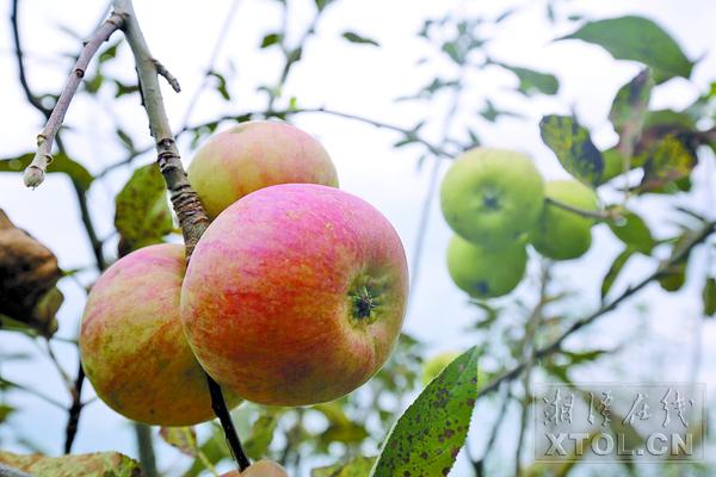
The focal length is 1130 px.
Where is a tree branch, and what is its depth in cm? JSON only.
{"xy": [604, 308], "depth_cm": 70.4}
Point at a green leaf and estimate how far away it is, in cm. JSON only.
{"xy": [637, 44], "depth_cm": 60.2}
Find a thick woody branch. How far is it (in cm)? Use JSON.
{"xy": [65, 101], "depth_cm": 40.3}
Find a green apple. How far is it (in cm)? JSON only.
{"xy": [492, 196], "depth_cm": 72.9}
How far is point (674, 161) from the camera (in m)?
0.673
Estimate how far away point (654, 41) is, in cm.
60.1
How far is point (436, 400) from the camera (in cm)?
41.6
